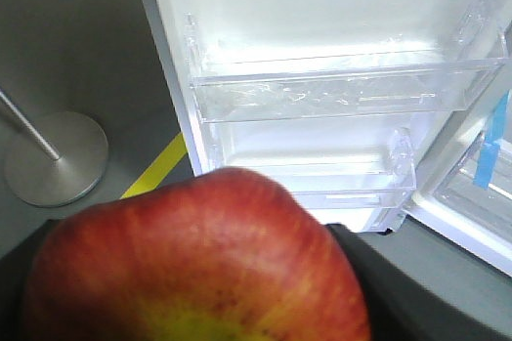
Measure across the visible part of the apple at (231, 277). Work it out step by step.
True span ≈ 5.9 cm
Edge pixels: (28, 277), (355, 277)
Apparent span = 355 − 28 = 327 px
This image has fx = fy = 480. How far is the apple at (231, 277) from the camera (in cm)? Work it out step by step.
Distance from the camera = focal length × true span ÷ apparent span = 480 × 5.9 ÷ 327 = 8.7 cm
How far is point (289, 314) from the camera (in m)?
0.08
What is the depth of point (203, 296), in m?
0.08
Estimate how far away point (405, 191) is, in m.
0.66
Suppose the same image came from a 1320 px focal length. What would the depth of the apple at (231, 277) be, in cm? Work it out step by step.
Distance from the camera = focal length × true span ÷ apparent span = 1320 × 5.9 ÷ 327 = 23.8 cm
